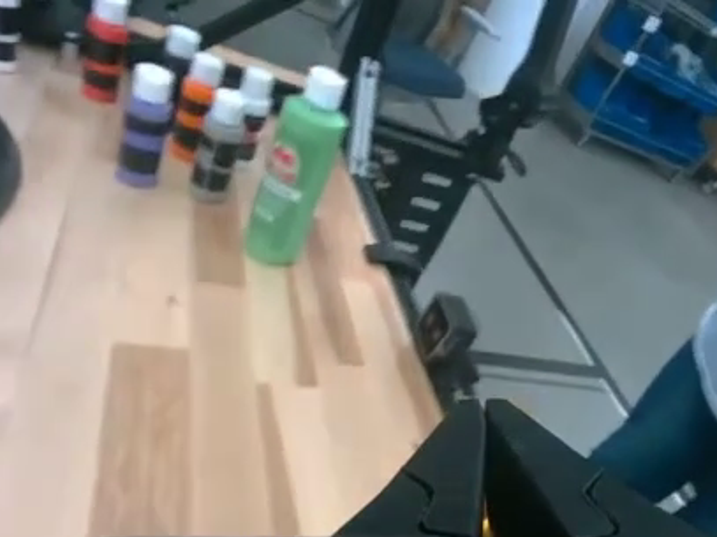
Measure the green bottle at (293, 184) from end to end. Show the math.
Real size ≈ 16.6 cm
Edges: (270, 263), (329, 69)
Apparent size = √((329 − 270)² + (263 − 69)²) = 203 px
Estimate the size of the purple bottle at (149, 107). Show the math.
Real size ≈ 10.2 cm
Edges: (136, 185), (157, 65)
Apparent size = √((157 − 136)² + (185 − 65)²) = 122 px
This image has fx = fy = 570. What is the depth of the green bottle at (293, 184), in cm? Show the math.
Distance from the camera = focal length × real size / apparent size = 570 × 16.6 / 203 = 46.6 cm
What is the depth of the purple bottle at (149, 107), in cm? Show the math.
Distance from the camera = focal length × real size / apparent size = 570 × 10.2 / 122 = 47.7 cm
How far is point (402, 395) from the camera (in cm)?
44.8
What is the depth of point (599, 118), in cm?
481.5
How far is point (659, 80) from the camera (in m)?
4.680
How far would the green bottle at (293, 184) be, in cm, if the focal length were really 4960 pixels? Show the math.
Distance from the camera = focal length × real size / apparent size = 4960 × 16.6 / 203 = 405.6 cm
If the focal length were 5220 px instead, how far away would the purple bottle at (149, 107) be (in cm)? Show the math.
Distance from the camera = focal length × real size / apparent size = 5220 × 10.2 / 122 = 436.4 cm
